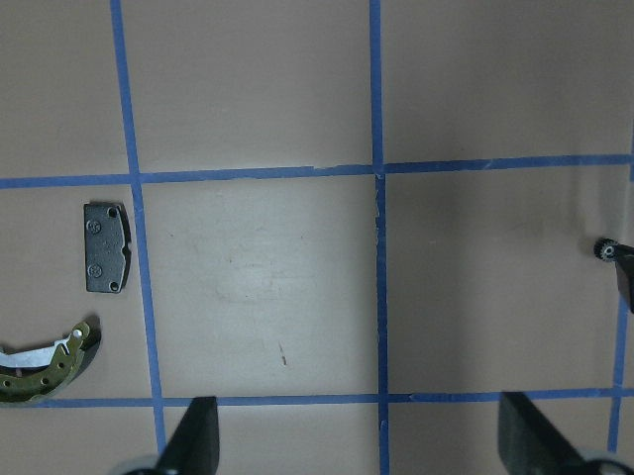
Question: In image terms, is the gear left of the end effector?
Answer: No.

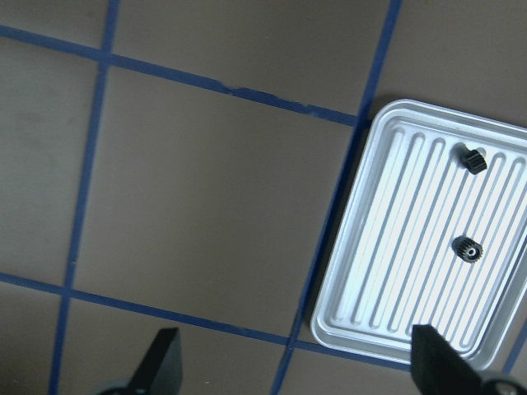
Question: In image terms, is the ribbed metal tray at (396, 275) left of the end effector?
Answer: No.

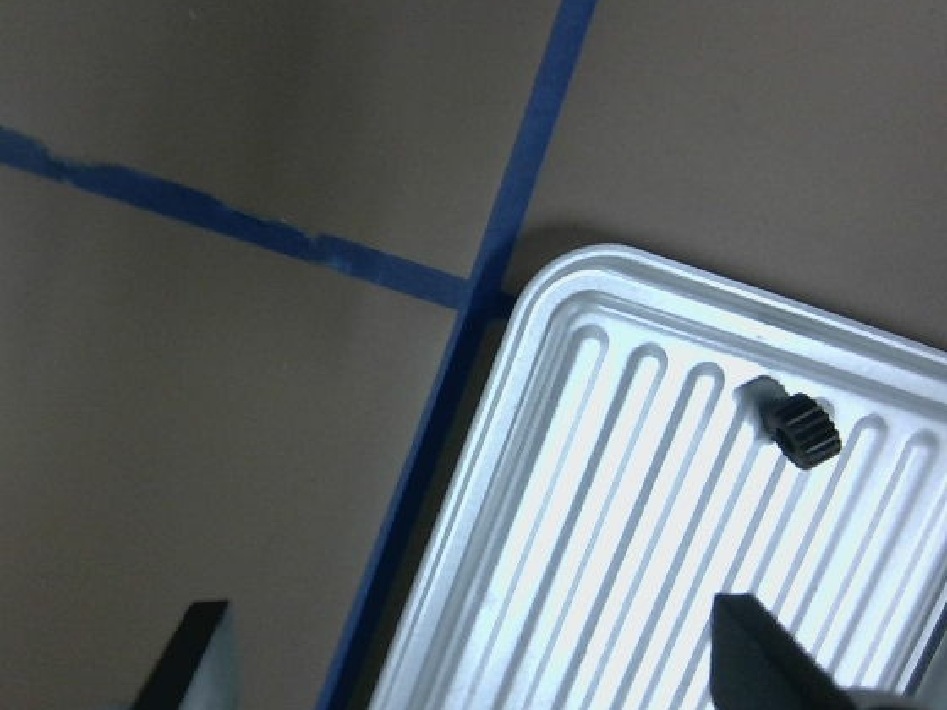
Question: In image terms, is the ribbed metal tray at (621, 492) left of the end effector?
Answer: No.

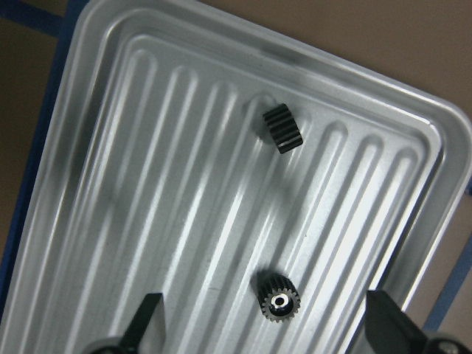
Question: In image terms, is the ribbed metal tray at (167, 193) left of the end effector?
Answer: Yes.

